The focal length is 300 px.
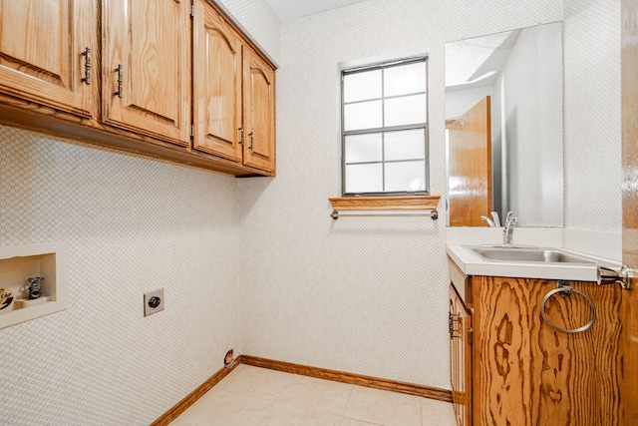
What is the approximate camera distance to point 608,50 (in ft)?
4.27

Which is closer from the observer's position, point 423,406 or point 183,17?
point 183,17

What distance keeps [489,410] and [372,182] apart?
4.74 feet

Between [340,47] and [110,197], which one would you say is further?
[340,47]

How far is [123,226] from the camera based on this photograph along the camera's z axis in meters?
1.42

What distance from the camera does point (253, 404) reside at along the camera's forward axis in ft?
5.89

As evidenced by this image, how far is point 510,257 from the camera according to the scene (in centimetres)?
162

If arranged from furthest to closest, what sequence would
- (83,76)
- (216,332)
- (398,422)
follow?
(216,332), (398,422), (83,76)

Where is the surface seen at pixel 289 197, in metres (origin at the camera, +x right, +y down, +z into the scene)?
(-0.22, -0.12, 2.19)

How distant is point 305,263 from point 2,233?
1.54 metres

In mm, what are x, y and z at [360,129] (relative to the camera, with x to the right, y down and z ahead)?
(302, -611, 2156)

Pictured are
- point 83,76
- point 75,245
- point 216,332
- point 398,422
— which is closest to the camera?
point 83,76

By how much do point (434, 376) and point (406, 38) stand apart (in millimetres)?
2179

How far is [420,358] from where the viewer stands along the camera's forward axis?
6.23 feet

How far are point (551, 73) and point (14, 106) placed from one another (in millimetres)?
2369

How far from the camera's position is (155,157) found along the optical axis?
5.14ft

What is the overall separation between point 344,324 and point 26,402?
62.6 inches

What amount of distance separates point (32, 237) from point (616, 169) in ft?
7.65

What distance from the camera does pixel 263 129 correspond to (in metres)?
2.04

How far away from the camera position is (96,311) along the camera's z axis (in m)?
1.30

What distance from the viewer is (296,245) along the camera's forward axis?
2.18 meters

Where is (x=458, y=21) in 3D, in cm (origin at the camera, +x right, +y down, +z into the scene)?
(86, -119, 183)

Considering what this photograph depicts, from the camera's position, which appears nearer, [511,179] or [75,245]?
[75,245]
